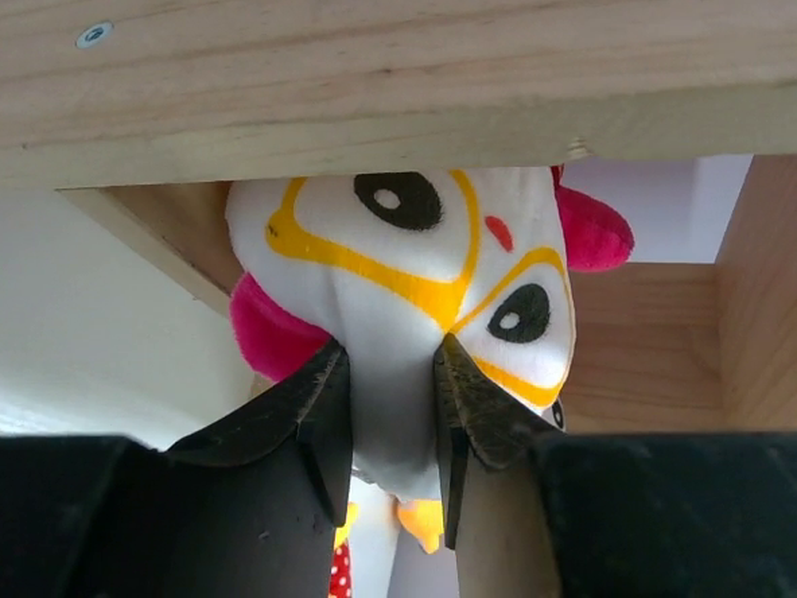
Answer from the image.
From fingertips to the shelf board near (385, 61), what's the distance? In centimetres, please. Around 8.3 cm, I'd say.
